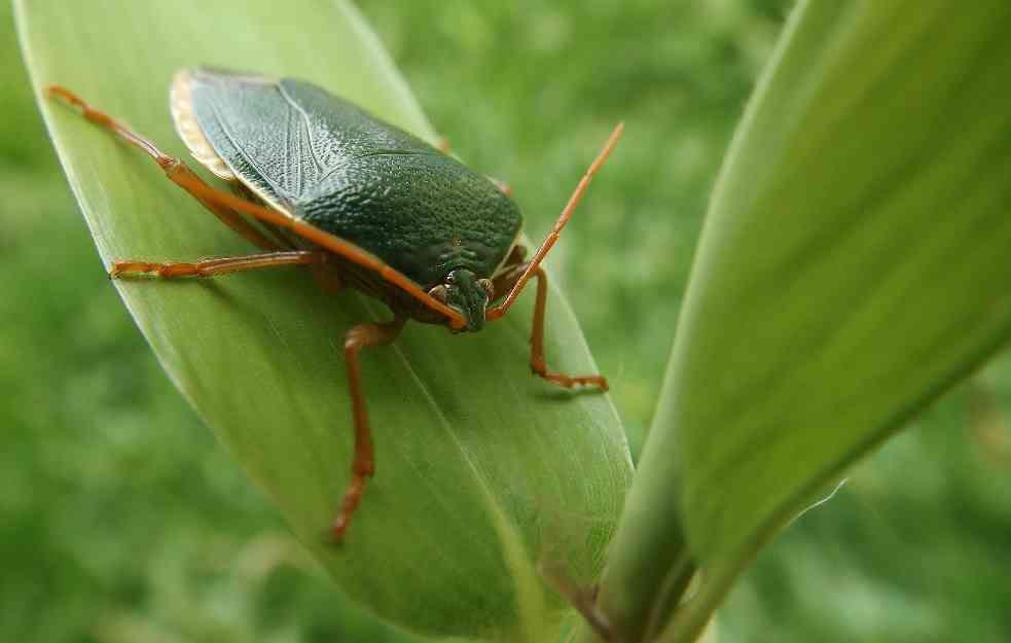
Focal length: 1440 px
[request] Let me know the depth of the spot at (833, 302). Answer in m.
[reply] 0.021 m
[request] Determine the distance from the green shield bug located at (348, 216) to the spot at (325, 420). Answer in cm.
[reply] 0.7 cm
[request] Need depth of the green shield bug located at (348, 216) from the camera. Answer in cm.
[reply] 3.3 cm
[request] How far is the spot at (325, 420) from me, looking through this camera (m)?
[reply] 0.028 m
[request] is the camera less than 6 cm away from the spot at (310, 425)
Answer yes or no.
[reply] Yes
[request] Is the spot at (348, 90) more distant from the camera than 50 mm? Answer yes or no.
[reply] No
